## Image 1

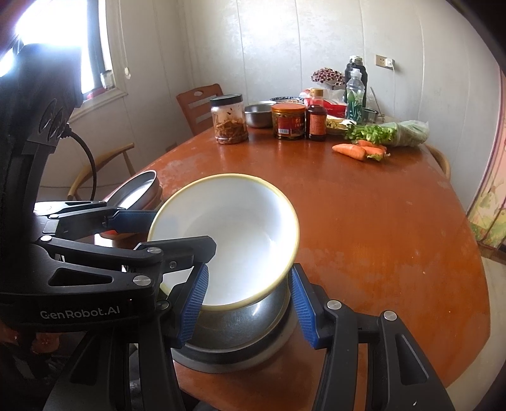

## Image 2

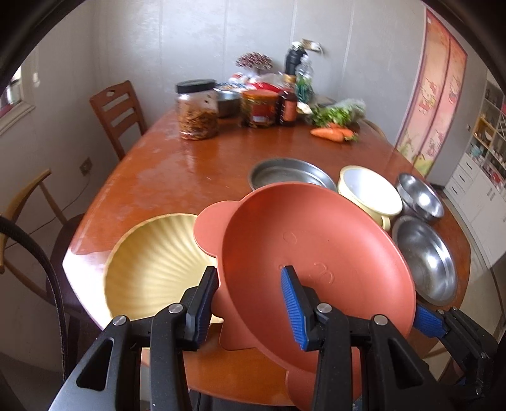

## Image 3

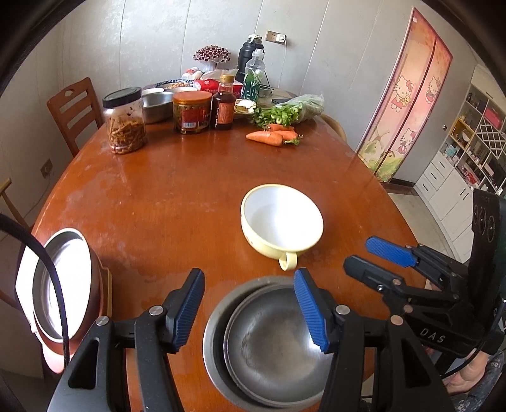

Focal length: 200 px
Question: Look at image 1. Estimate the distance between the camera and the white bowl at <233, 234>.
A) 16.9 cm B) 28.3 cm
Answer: A)

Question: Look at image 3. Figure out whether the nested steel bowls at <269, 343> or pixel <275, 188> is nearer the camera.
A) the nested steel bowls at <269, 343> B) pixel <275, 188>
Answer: A)

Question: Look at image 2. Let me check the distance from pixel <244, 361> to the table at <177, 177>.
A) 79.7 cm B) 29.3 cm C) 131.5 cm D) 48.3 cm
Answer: B)

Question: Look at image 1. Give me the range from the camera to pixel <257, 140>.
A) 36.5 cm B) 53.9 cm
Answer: B)

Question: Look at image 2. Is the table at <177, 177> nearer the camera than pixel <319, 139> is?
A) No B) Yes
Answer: B)

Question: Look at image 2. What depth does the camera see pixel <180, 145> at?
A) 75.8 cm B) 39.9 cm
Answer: B)

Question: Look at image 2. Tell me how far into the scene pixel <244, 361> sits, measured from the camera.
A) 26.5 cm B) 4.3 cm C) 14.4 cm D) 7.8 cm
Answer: C)

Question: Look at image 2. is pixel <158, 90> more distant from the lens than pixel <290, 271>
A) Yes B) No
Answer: A)

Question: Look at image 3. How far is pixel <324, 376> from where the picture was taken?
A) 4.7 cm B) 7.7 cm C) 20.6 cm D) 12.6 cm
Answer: D)

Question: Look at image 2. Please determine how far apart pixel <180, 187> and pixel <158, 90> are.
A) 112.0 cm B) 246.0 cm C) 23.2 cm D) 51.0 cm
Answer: A)

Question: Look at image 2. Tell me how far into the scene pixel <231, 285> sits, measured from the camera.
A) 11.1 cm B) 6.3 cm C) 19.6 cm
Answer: A)

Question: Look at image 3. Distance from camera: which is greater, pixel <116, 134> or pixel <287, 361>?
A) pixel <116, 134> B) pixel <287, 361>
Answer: A)

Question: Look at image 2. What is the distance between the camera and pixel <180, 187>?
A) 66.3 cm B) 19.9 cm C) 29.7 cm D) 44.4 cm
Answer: C)

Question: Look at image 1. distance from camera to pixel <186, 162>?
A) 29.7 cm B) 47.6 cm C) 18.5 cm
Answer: B)

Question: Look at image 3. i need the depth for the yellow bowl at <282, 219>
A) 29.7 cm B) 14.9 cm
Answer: A)

